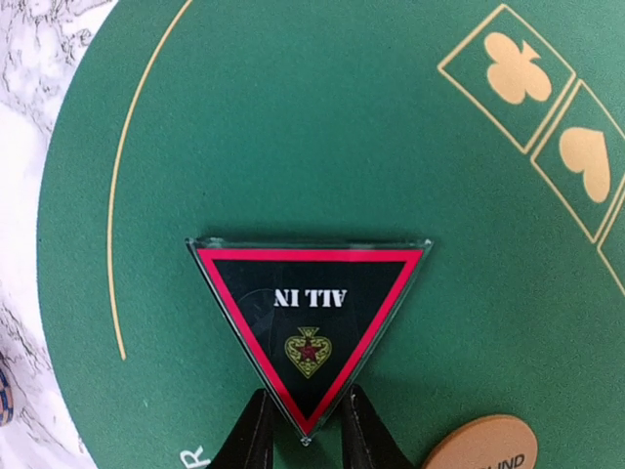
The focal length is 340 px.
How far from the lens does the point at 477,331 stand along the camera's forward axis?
0.094 metres

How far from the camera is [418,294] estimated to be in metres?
0.096

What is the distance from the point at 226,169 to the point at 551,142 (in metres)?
0.115

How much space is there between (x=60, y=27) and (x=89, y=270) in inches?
4.66

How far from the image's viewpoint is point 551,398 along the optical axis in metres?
0.091

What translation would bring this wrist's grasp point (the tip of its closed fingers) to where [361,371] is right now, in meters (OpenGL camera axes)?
(0.016, 0.010, -0.001)

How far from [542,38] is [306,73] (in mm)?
103

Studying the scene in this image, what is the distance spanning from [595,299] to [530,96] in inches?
3.17

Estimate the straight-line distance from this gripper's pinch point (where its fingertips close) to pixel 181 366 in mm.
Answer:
41

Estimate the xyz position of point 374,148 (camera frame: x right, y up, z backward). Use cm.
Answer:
(2.1, 2.5, -9.9)

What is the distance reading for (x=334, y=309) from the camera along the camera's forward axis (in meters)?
0.086

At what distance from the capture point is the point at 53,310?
99mm

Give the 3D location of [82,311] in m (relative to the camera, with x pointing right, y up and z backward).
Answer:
(-0.078, -0.028, -0.099)

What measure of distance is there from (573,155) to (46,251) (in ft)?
0.661

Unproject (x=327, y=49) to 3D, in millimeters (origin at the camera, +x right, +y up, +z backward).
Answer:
(8, 61, -102)

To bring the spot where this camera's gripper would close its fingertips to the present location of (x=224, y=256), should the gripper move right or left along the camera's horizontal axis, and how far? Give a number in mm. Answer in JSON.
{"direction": "left", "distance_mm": 22}

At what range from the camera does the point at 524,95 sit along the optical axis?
0.099 m

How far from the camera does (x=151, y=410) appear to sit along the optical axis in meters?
0.096

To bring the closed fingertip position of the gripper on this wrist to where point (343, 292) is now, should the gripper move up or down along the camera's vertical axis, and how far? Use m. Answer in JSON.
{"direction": "up", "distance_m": 0.036}

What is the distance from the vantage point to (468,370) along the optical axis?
9.3cm

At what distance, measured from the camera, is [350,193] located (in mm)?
98
